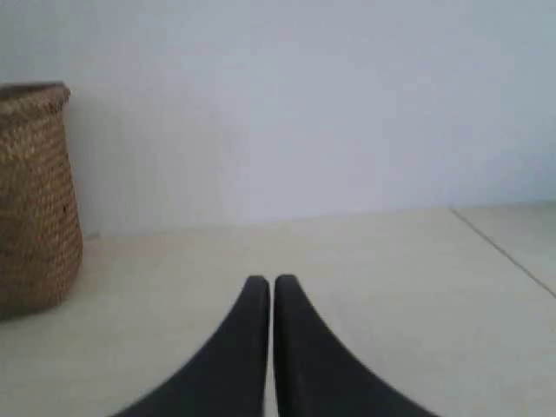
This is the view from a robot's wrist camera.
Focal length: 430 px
Operator: How far are the surface at 278,106 and the basket at 35,201 from each other?
Robot: Somewhere around 34.0 cm.
Operator: What's the range from the camera to the surface at 403,350?
Robot: I'd estimate 42.9 cm.
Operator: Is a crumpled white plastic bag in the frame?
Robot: No
Operator: Determine whether the surface at 29,95 is positioned at a distance of less than 24 cm from the camera.
Robot: No
